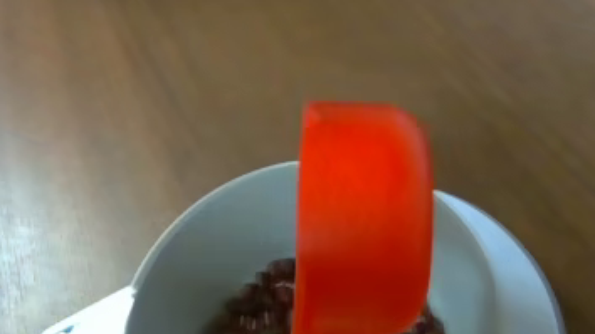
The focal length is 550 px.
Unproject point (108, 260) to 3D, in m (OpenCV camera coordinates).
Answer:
(-0.104, 0.052, 0.300)

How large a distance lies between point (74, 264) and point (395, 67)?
0.224 meters

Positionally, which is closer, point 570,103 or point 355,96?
point 570,103

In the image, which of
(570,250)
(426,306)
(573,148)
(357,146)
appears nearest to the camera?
(357,146)

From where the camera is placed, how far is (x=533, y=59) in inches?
12.91

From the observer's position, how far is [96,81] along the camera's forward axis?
0.399 m

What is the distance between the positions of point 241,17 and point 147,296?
0.891 ft

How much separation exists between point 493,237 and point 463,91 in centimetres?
12.8

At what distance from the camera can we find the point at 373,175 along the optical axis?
0.331 ft

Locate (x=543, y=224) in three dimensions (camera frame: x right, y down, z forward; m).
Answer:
(0.120, 0.028, 0.261)

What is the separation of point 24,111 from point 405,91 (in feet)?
0.877

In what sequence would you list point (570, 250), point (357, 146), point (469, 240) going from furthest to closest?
point (570, 250)
point (469, 240)
point (357, 146)

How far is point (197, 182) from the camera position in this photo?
32.2cm

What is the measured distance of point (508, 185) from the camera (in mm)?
278

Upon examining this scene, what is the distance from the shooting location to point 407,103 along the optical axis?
32.6 centimetres

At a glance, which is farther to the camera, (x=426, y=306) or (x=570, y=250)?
(x=570, y=250)

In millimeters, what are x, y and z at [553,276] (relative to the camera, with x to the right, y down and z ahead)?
(118, 50, 244)

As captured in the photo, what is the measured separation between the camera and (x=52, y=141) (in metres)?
0.370

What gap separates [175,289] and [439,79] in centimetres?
21.3

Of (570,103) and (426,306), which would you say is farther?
(570,103)

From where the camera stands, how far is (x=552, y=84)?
0.313 m

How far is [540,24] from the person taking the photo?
344mm

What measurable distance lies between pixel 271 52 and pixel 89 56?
5.68 inches
